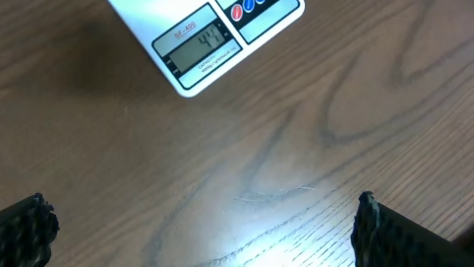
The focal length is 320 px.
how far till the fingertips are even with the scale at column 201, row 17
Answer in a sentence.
The fingertips would draw level with the scale at column 201, row 17 after a forward move of 23.3 cm.

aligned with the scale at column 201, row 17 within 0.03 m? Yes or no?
yes

